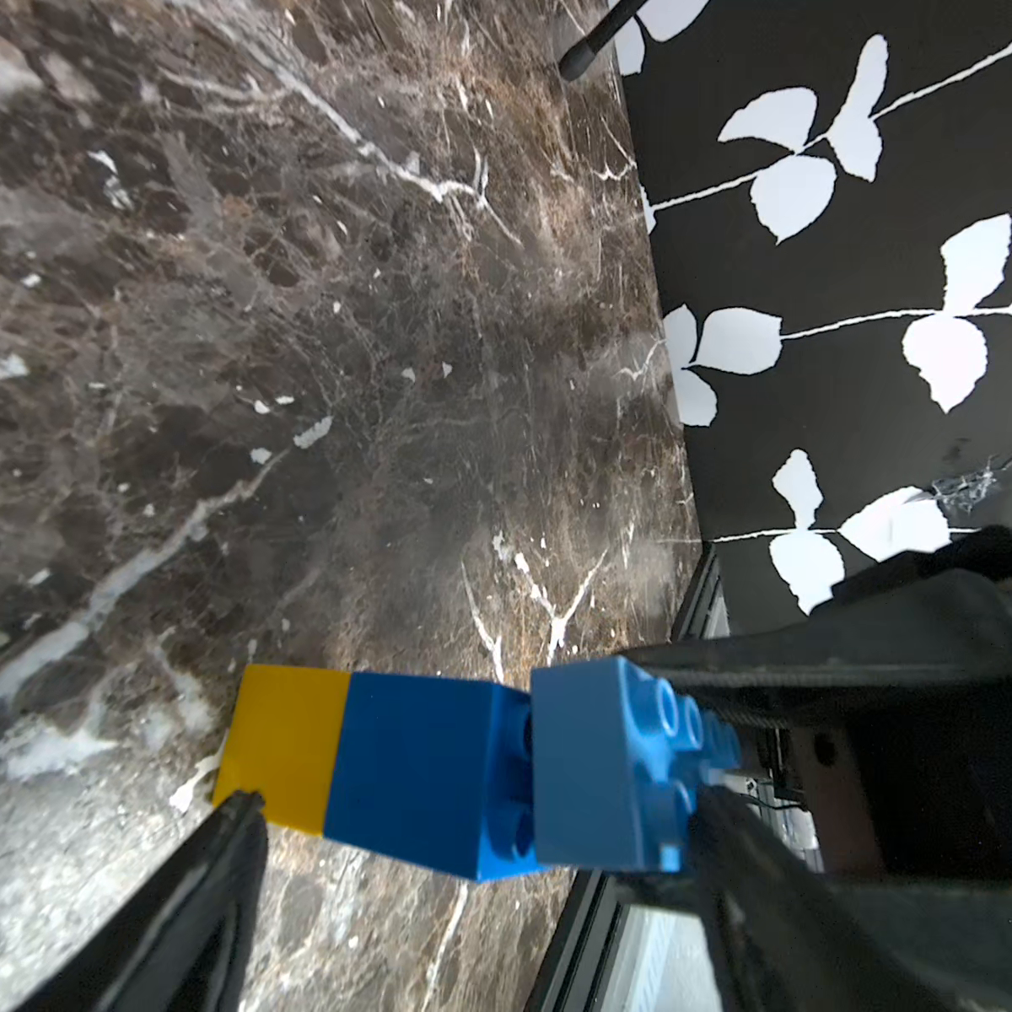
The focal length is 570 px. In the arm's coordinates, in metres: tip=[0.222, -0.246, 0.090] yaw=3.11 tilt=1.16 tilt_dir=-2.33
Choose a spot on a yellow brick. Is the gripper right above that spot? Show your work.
Yellow brick: at (287, 745)
Going straight down, the gripper lands at: (196, 769)
Error right in the image ≈ 0.008 m
Error up in the image ≈ 0.006 m
Image right, in the arm's axes = (cos(yaw), sin(yaw)) = (cos(3.11), sin(3.11)) = (-1.000, 0.032)
Image up, in the arm's axes = (-sin(yaw), cos(yaw)) = (-0.032, -1.000)
Move = error right × image right + error up × image up = 0.008 × (-1.000, 0.032) + 0.006 × (-0.032, -1.000) = (-0.008, -0.006) m
Goal = tip + move = (0.222, -0.246) + (-0.008, -0.006) = (0.214, -0.252) m
Length of the move = √((-0.008)² + (-0.006)²) = 0.010 m
Lined up (within 0.02 m)? 0.010 < 0.02, so yes
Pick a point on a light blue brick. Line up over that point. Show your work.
Light blue brick: at (610, 770)
Going straight down, the gripper lands at: (196, 769)
Error right in the image ≈ 0.013 m
Error up in the image ≈ 0.006 m
Image right, in the arm's axes = (cos(yaw), sin(yaw)) = (cos(3.11), sin(3.11)) = (-1.000, 0.032)
Image up, in the arm's axes = (-sin(yaw), cos(yaw)) = (-0.032, -1.000)
Move = error right × image right + error up × image up = 0.013 × (-1.000, 0.032) + 0.006 × (-0.032, -1.000) = (-0.013, -0.006) m
Goal = tip + move = (0.222, -0.246) + (-0.013, -0.006) = (0.209, -0.252) m
Length of the move = √((-0.013)² + (-0.006)²) = 0.014 m
Lined up before moving (within 0.02 m)? 0.014 < 0.02, so yes
